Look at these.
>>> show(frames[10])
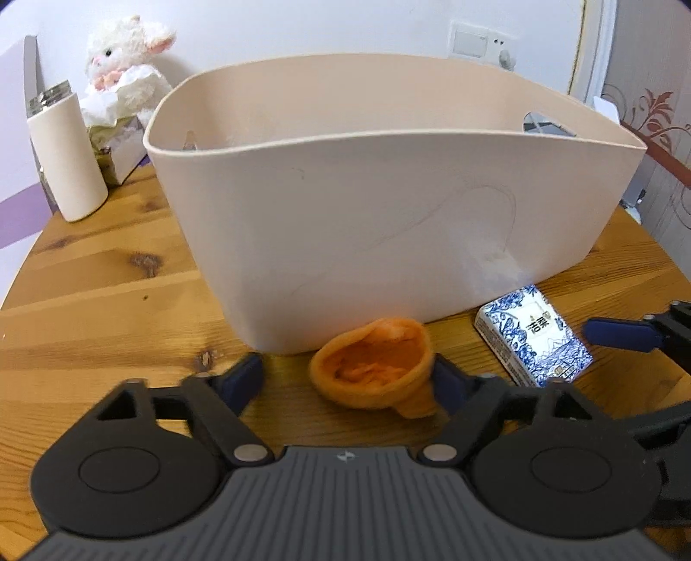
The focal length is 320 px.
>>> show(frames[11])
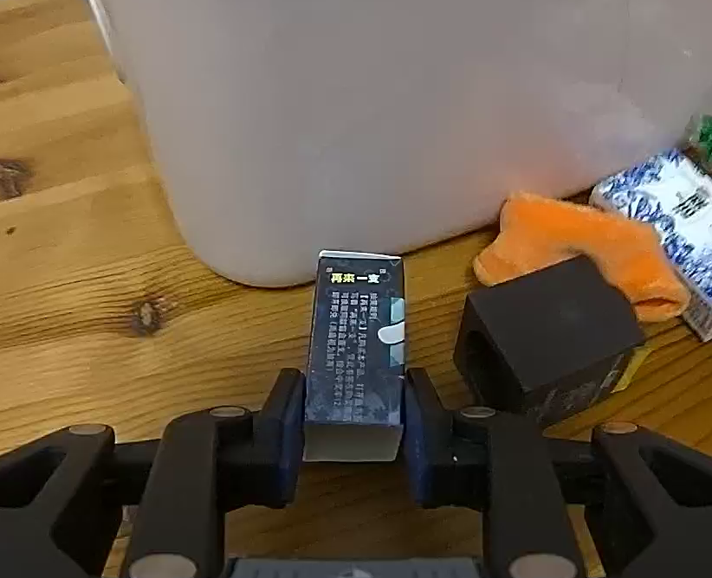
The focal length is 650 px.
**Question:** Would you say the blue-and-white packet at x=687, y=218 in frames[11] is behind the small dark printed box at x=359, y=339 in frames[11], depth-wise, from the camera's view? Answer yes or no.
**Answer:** yes

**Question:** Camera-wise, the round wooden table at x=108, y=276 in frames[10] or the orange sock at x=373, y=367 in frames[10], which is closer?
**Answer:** the orange sock

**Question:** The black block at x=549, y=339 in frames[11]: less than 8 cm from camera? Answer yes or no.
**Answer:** no

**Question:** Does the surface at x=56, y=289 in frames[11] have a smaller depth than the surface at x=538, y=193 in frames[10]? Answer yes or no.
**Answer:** no

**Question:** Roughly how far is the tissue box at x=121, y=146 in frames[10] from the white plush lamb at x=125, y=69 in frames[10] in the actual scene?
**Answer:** approx. 14.1 cm

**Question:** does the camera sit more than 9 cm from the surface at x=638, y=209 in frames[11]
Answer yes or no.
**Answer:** yes

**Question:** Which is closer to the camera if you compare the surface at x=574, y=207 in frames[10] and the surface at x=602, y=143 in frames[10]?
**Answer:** the surface at x=602, y=143 in frames[10]

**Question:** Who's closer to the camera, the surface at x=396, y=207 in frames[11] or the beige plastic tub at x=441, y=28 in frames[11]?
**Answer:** the beige plastic tub at x=441, y=28 in frames[11]

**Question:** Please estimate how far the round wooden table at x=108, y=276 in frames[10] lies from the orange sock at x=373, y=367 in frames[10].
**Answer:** approx. 22.0 cm

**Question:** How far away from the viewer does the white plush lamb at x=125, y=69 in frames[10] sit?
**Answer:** approx. 29.9 cm

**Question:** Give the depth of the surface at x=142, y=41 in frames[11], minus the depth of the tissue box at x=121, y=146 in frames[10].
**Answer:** -17.3 cm

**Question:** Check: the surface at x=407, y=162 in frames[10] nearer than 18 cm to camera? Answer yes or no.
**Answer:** yes

